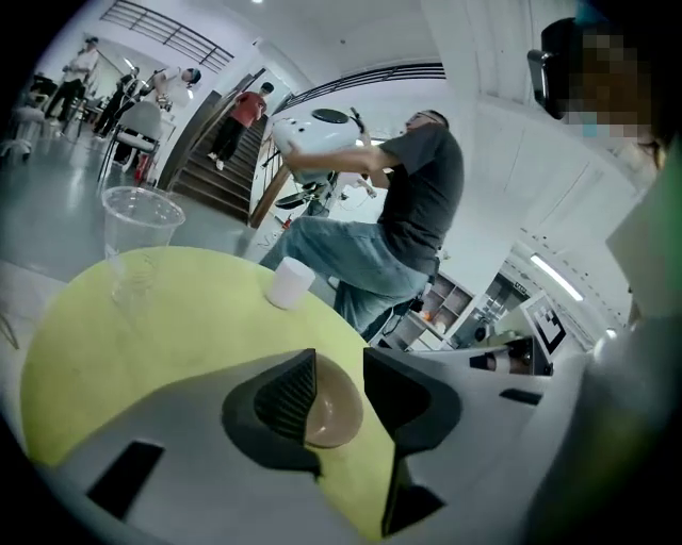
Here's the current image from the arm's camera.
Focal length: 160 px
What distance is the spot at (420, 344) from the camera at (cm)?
154.8 centimeters.

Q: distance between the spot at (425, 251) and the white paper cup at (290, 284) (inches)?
17.1 inches.

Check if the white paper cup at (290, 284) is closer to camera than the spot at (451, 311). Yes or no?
Yes.

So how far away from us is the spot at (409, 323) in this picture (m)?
1.797 meters.

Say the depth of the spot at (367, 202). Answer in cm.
265.5 centimeters.

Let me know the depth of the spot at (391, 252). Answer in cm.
50.4 centimeters.

